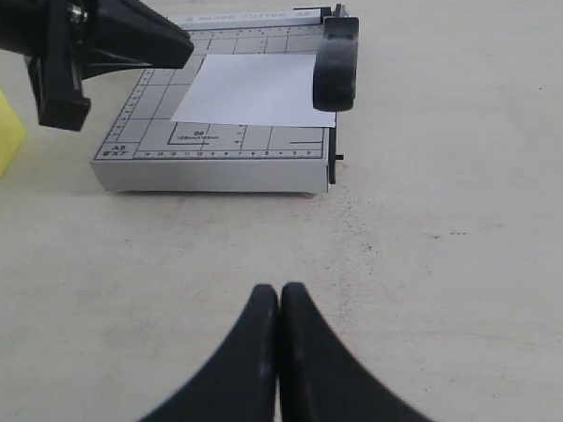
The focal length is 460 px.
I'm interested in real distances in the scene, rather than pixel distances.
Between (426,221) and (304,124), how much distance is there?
0.373ft

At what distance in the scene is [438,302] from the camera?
281 mm

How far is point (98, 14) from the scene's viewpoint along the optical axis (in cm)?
23.5

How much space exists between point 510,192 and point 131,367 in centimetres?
27.8

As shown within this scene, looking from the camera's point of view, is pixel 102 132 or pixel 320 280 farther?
pixel 102 132

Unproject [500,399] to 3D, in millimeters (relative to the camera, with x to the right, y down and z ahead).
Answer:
(111, 96, 241)

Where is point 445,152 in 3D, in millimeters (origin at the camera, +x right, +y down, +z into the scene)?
(131, -46, 368)

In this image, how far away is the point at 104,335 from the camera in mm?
289

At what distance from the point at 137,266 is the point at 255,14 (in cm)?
29.3

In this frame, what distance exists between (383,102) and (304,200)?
0.458 ft

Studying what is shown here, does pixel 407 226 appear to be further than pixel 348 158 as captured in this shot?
No

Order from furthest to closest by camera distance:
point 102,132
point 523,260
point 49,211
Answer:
point 102,132
point 49,211
point 523,260

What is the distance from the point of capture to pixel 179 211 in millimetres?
353

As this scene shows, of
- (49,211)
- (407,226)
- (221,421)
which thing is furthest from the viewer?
(49,211)

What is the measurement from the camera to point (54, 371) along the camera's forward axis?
277 millimetres

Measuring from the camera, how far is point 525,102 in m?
0.40

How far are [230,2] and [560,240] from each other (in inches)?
19.36

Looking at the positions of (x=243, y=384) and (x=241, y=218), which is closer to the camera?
(x=243, y=384)

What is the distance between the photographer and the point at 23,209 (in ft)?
1.23

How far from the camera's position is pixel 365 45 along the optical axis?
49.6 cm

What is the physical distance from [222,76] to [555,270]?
0.975 feet

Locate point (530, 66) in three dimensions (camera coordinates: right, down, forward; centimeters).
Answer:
(23.6, -13.7, 43.8)

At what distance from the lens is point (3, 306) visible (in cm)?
31.2
